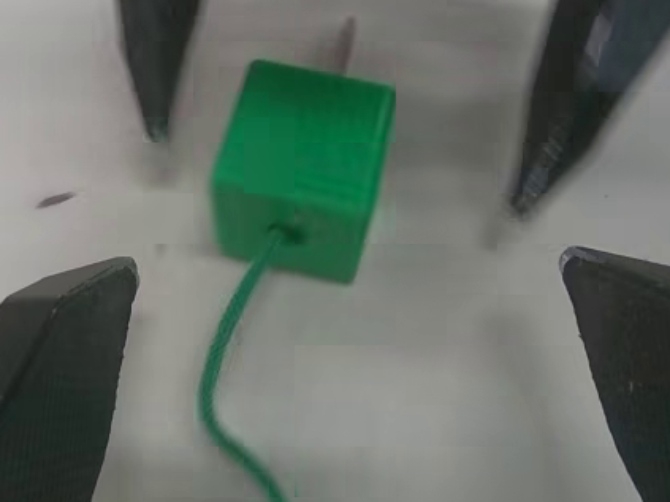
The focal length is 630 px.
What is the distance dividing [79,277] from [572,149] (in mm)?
82

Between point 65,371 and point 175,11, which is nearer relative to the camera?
point 65,371

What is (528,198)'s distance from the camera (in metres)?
0.11

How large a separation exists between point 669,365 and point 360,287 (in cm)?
5.7

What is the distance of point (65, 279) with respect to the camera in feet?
0.27

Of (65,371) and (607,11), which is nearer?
(65,371)

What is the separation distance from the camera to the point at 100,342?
0.08m

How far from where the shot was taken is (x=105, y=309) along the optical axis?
85mm

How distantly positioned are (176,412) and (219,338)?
0.01 m

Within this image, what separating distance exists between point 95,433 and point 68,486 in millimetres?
10

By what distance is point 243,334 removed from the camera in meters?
0.11

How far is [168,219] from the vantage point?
4.86 inches

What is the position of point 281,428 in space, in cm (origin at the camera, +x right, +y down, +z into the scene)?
(-0.9, 2.9, 10.5)

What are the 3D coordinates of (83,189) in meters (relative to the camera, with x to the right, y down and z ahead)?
(-0.052, -0.013, 0.125)

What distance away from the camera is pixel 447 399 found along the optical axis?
0.11 m

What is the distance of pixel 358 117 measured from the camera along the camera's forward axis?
112 mm

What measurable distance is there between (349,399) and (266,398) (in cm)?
1.4

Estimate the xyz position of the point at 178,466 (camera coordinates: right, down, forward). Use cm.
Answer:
(-2.4, 3.3, 9.6)

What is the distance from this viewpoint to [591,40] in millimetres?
100
